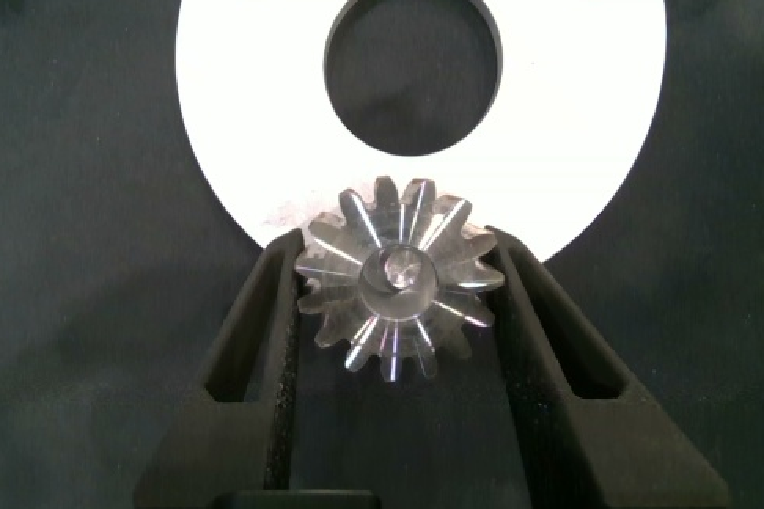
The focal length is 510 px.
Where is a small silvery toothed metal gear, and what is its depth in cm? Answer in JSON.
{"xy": [396, 275], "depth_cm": 10.2}
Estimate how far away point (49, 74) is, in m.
0.158
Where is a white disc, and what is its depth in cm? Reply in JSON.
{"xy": [541, 164], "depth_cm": 14.1}
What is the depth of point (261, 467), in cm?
6.7
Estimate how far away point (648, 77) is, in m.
0.135
